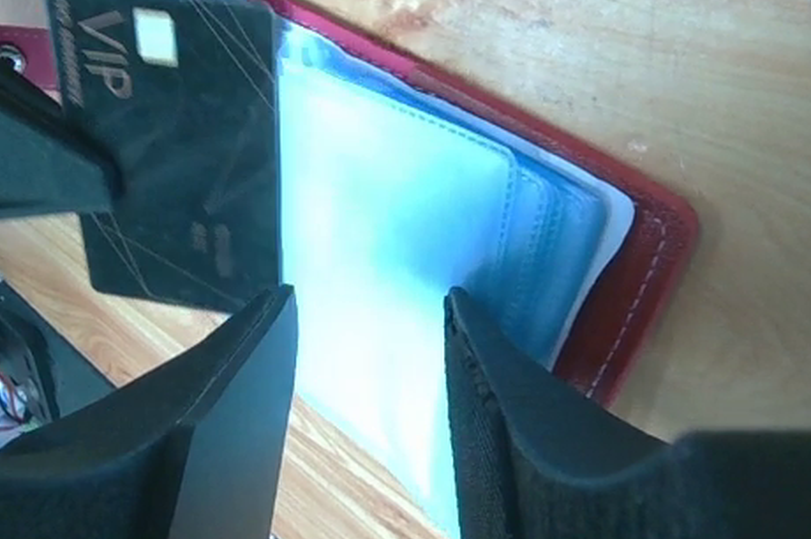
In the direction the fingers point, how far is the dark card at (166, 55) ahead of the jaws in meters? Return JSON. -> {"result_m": 0.050}
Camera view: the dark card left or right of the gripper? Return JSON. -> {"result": "left"}
